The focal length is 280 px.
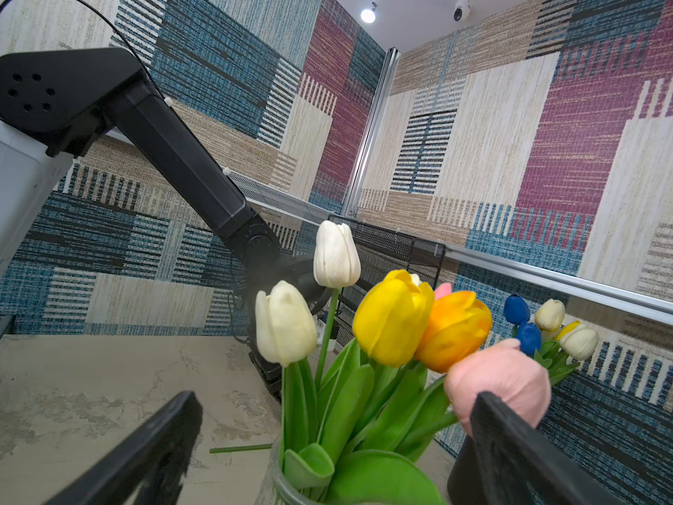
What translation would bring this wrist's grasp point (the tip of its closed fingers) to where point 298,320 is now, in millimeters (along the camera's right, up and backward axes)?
(-20, 14, -64)

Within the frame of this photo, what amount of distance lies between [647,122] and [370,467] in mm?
667

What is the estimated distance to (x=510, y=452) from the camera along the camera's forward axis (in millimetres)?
75

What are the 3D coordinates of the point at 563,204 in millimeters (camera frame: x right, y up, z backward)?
(436, 86, -542)

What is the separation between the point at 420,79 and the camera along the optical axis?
2.782 feet

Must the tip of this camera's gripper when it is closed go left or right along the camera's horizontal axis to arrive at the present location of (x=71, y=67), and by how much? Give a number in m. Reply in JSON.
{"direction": "left", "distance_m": 0.242}

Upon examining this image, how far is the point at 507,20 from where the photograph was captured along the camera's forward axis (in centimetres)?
67.3

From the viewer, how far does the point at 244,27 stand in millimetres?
693

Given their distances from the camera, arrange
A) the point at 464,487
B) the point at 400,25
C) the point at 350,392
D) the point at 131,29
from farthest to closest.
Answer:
1. the point at 400,25
2. the point at 131,29
3. the point at 464,487
4. the point at 350,392

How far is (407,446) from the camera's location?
156 millimetres

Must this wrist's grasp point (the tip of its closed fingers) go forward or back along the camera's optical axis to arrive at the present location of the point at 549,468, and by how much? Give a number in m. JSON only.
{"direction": "back", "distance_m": 0.031}

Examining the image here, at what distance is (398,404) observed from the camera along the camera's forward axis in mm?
161

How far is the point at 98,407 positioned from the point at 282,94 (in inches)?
29.58

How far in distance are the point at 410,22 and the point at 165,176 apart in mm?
905

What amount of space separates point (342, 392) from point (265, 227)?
0.25 metres

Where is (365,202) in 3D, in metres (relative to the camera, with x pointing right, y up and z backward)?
(0.099, 0.157, -0.955)

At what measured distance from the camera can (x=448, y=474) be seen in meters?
0.53

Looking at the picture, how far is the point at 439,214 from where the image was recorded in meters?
0.74

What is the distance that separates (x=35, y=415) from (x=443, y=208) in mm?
827

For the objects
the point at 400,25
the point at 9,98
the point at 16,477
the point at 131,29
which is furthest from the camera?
the point at 400,25

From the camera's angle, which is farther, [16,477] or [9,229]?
[16,477]

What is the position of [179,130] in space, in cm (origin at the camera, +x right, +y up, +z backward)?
(-17.8, 13.0, -32.1)

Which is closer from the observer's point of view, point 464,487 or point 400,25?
point 464,487

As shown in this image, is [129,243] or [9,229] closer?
[9,229]

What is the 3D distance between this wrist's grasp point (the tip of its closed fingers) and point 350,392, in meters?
0.07

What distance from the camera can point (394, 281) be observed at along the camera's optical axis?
5.59 inches

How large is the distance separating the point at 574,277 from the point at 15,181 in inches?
30.88
